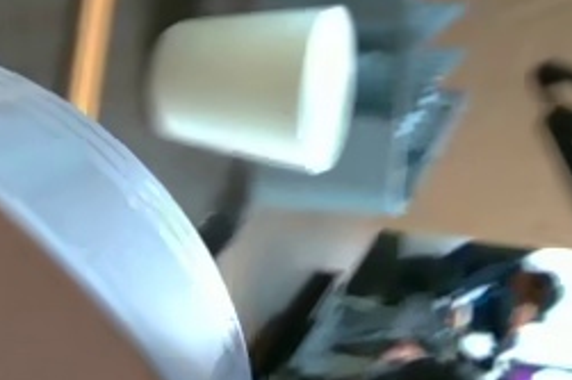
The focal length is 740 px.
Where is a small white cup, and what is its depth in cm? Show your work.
Location: (249, 87)
Edges: (251, 14), (251, 158)
Apparent size = 158 - 14 = 144 px
Physical size: about 6.6 cm
Distance = focal length * physical size / apparent size = 740 * 6.6 / 144 = 33.9 cm
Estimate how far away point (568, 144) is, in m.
0.36
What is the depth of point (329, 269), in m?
0.76
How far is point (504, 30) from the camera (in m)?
0.96
